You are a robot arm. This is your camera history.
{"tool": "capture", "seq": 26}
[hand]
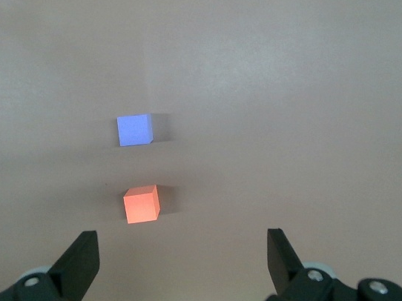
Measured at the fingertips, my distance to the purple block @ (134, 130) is 17.1 inches.
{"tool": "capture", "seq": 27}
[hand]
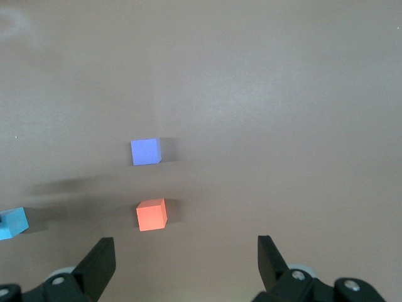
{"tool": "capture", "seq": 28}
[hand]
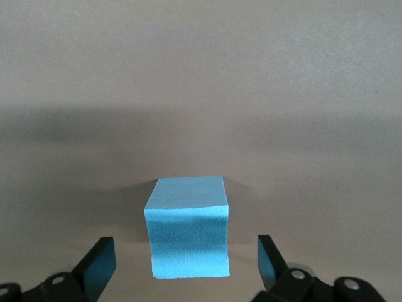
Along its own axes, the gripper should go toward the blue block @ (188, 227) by 0.0 inches right and 0.3 inches up.
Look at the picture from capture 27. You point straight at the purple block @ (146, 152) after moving 4.7 inches left and 0.5 inches up.
